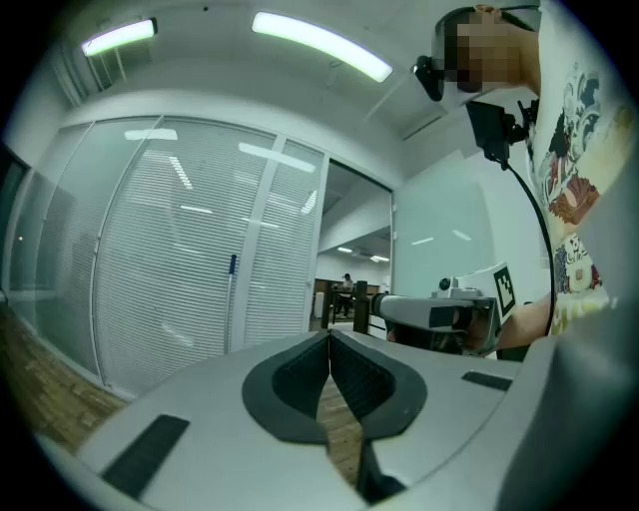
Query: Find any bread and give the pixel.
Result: I can't find the bread in this picture.
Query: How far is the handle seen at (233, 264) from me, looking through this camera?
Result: approx. 87.2 cm
